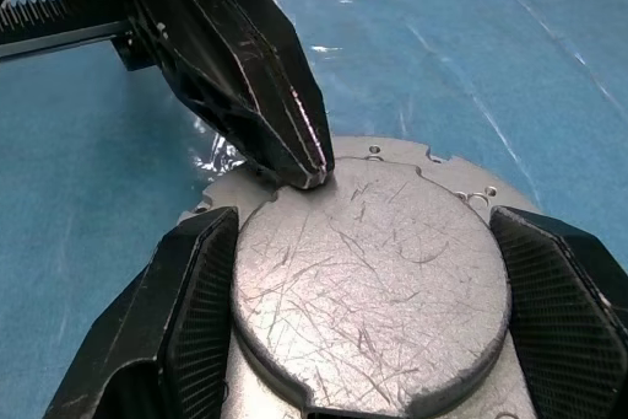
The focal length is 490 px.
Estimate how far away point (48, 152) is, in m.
0.19
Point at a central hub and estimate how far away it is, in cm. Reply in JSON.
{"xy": [373, 302], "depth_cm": 8.3}
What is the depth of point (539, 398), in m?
0.08
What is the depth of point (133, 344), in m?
0.06
